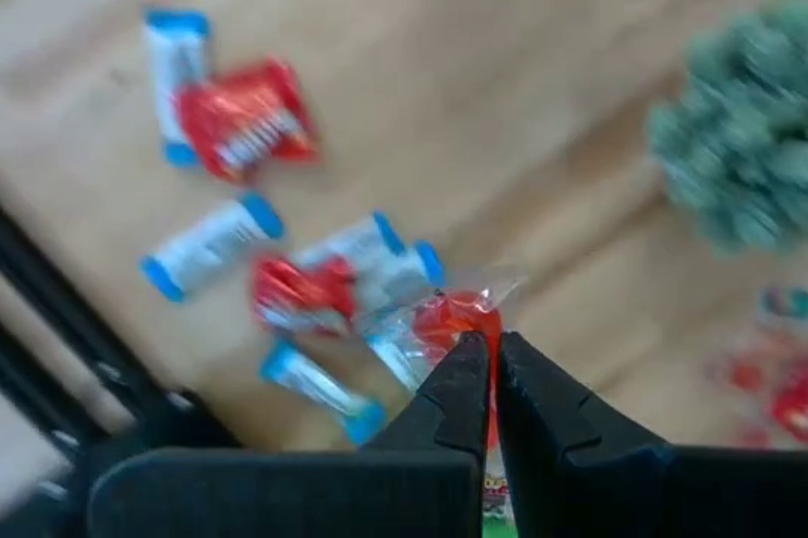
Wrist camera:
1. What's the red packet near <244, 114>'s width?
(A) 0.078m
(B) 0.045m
A
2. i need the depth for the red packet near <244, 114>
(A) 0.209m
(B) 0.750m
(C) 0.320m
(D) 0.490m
C
